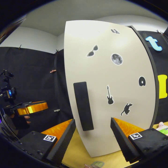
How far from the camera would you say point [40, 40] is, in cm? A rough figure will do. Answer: 119 cm.
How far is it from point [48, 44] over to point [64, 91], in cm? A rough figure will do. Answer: 130 cm.
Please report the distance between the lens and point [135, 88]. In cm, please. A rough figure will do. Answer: 22 cm.
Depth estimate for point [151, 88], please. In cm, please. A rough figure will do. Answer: 20 cm.
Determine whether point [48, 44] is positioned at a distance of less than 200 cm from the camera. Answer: Yes.
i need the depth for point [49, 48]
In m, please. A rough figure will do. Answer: 1.38 m.
